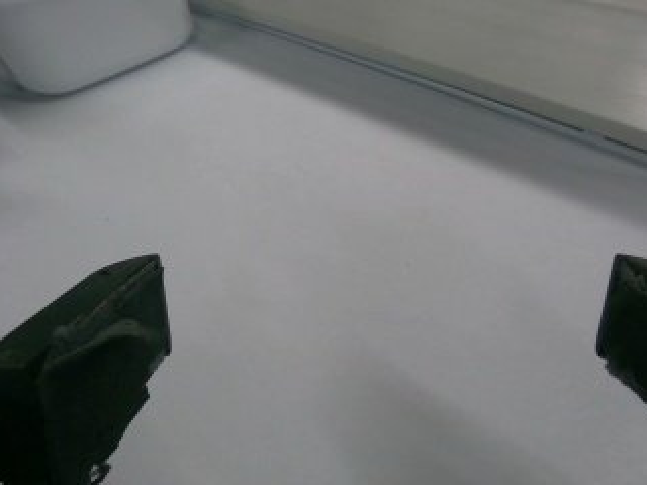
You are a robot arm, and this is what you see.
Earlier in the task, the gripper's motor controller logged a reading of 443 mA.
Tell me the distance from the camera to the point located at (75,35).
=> 25.2 centimetres
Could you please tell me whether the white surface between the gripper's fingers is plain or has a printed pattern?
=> The white surface is plain, with no printed pattern on it.
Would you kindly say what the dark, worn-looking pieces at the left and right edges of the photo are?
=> They appear to be the two fingers of the gripper.
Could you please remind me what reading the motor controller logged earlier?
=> It was 443 mA.
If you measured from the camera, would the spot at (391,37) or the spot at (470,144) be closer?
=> the spot at (470,144)
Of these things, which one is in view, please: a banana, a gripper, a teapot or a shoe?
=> Gripper.
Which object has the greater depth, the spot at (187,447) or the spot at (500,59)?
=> the spot at (500,59)
